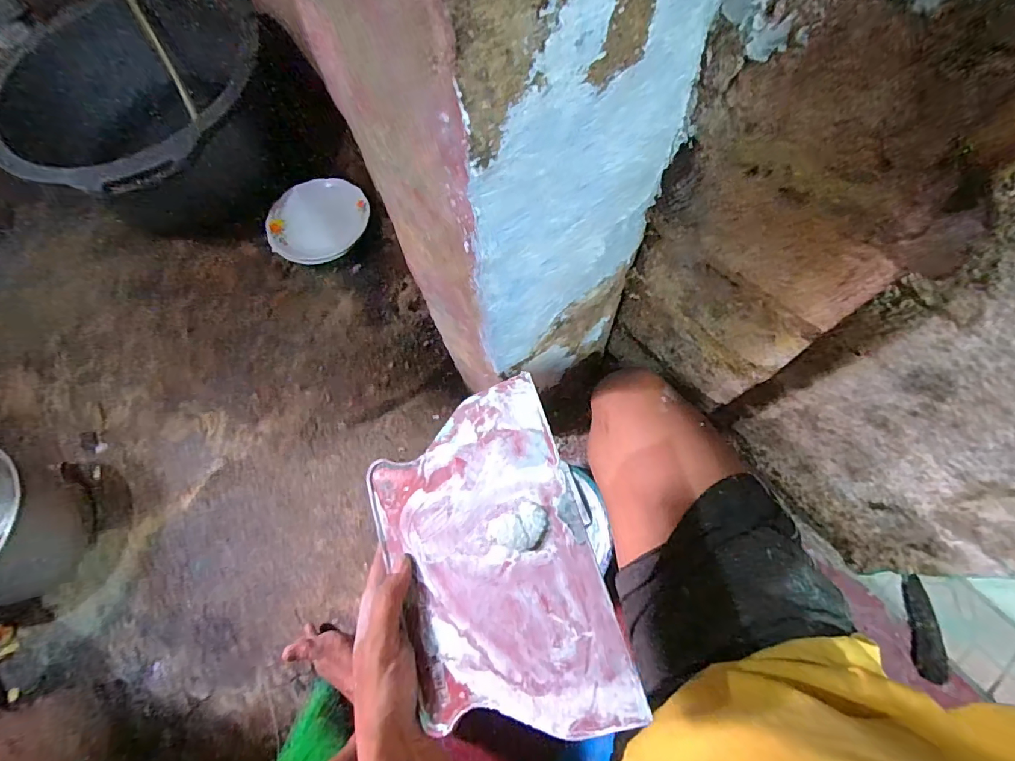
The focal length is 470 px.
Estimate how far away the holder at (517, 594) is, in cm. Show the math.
Edges: (494, 385), (580, 740)
Actual span ~ 23.7 cm
Span in the image = sqrt((580 - 494)**2 + (740 - 385)**2) = 365 px
Distance = focal length * actual span / span in the image = 470 * 23.7 / 365 = 30.5 cm
